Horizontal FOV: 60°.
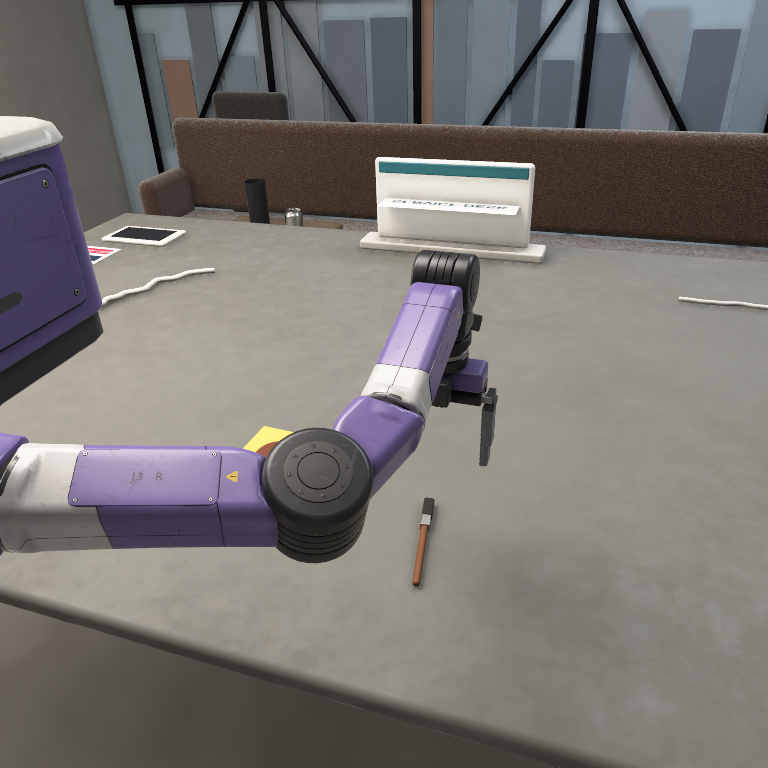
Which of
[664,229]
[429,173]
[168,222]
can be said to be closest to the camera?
[429,173]

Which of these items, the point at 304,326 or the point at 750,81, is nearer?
the point at 304,326

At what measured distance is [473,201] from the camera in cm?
207.2

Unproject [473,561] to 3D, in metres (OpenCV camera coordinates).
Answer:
(0.137, 0.273, 1.027)

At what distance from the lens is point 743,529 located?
1066mm

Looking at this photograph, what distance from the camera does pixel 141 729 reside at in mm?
1592

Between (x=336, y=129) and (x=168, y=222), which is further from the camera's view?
(x=336, y=129)

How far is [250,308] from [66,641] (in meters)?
1.03

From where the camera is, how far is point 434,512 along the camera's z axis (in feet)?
3.69

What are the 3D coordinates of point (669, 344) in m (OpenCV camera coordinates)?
(0.683, -0.094, 1.599)

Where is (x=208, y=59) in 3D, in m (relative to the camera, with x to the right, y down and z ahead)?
(-1.119, -2.069, 4.263)

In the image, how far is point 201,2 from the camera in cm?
407.1

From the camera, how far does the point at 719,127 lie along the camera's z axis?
140.10 inches

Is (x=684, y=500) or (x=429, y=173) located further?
(x=429, y=173)

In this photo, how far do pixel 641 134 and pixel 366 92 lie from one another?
1.93m

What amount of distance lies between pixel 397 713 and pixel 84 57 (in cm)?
484.0

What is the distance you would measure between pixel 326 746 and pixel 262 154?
263.6 centimetres

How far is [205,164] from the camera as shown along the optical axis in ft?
11.08

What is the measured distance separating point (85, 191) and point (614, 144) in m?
3.54

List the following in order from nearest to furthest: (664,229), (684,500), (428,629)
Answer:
(428,629)
(684,500)
(664,229)

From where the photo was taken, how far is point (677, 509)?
1111mm

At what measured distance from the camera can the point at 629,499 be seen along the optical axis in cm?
113.5

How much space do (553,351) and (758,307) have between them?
0.61 metres
